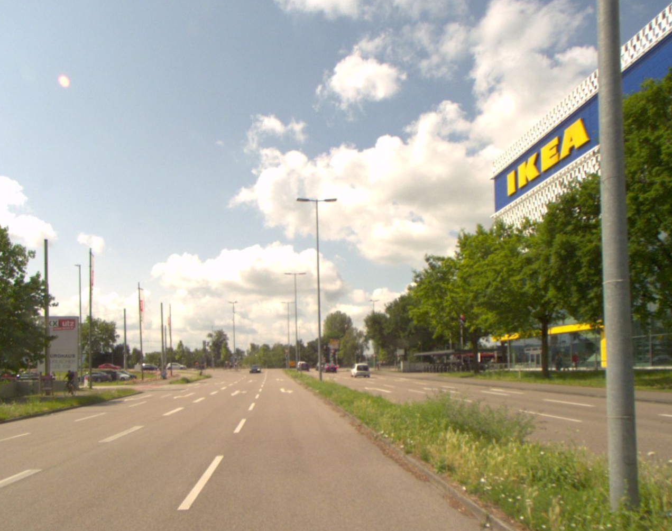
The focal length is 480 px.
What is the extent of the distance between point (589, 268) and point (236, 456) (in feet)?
73.5

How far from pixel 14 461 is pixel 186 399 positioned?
1649 cm

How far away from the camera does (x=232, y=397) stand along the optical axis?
23.7m

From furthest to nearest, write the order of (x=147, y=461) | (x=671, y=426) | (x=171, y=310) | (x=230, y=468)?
1. (x=171, y=310)
2. (x=671, y=426)
3. (x=147, y=461)
4. (x=230, y=468)

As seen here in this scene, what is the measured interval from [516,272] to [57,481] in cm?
3344

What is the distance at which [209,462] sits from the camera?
25.8 feet

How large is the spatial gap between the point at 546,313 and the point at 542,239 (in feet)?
17.6

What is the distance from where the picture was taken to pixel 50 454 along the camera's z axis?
29.6 feet

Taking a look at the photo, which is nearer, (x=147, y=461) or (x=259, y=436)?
(x=147, y=461)

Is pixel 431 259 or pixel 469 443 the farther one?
pixel 431 259

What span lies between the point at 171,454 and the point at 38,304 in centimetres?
2097

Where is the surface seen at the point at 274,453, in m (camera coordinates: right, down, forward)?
(-1.23, 3.63, 8.80)

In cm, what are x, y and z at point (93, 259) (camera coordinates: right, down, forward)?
(-1992, -57, 3806)

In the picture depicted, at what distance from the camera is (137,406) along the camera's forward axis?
21171 millimetres

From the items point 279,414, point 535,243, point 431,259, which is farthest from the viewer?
point 431,259

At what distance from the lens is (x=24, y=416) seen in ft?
53.1

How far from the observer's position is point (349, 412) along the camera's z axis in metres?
13.5

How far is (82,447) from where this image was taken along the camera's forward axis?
972 centimetres

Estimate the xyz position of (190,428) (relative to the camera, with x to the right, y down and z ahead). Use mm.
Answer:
(-4134, 4511, 12529)

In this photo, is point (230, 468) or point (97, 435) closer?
point (230, 468)

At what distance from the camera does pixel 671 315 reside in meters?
26.9

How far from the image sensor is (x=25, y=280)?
2501cm

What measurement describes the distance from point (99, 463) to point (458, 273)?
45.0m
